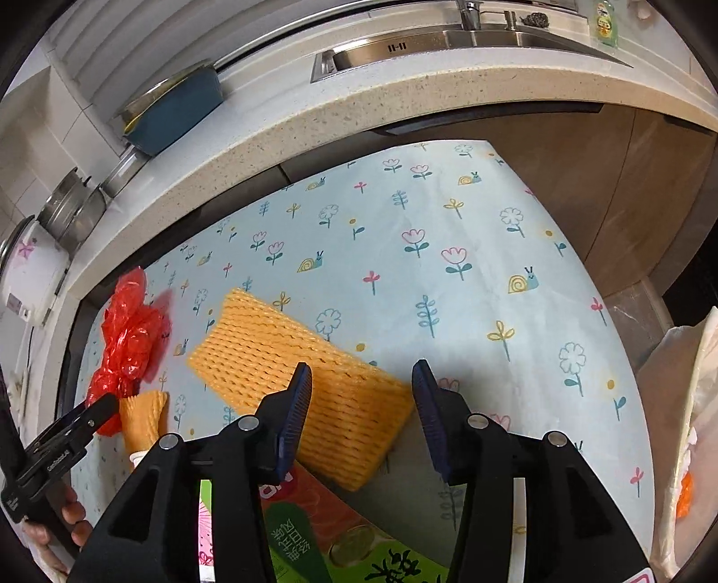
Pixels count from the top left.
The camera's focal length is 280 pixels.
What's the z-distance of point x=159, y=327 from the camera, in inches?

Around 8.7 inches.

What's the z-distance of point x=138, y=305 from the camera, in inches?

Around 7.8 inches.

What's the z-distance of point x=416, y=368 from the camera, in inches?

Around 4.3 inches.

